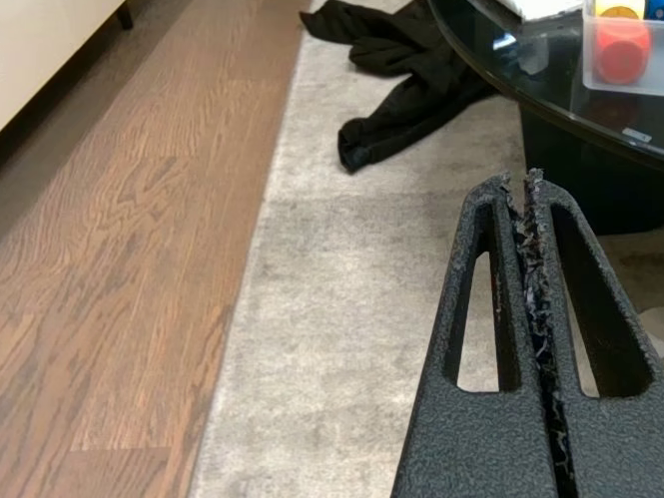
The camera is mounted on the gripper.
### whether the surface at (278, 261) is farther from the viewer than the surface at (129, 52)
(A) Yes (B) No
B

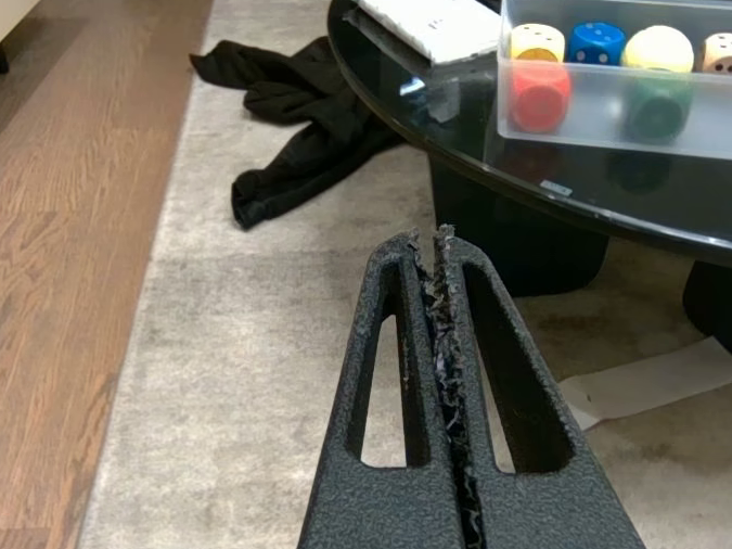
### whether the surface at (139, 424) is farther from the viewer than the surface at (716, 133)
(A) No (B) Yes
B

